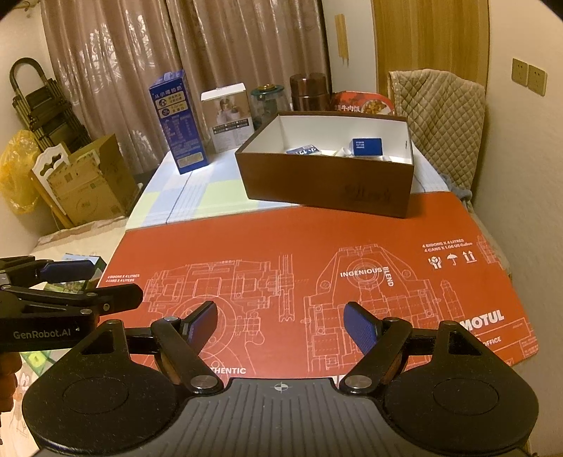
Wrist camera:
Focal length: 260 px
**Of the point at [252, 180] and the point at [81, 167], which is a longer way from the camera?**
The point at [81, 167].

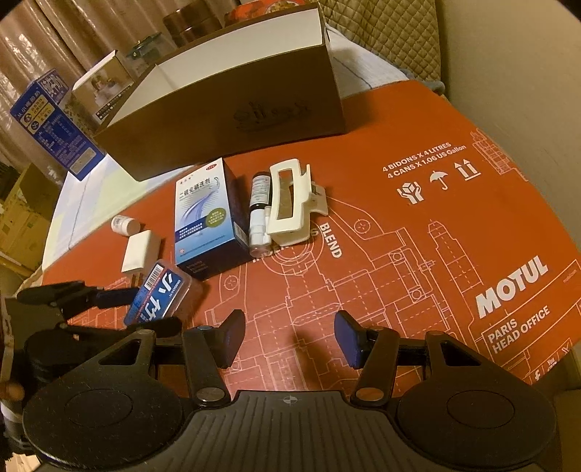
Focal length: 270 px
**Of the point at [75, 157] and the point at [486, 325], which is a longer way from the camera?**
The point at [75, 157].

